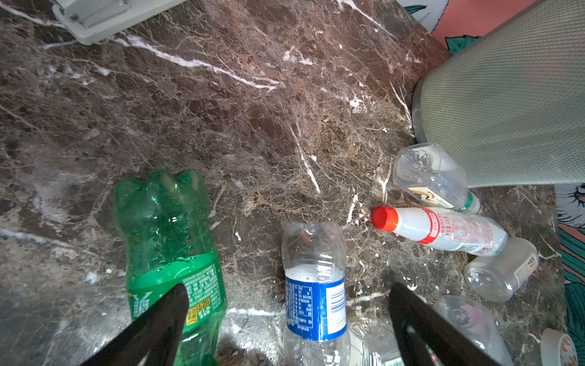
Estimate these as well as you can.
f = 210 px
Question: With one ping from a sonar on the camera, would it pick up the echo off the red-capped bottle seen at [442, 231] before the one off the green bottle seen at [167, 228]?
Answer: no

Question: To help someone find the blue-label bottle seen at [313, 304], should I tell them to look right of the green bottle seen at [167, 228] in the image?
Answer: yes

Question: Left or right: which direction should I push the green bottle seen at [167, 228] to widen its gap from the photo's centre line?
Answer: left

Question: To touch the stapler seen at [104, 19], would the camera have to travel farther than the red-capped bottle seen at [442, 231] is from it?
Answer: no

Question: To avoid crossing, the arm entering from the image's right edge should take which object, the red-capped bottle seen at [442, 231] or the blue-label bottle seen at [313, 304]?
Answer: the red-capped bottle

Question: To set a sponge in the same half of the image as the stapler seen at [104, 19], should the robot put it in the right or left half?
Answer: left

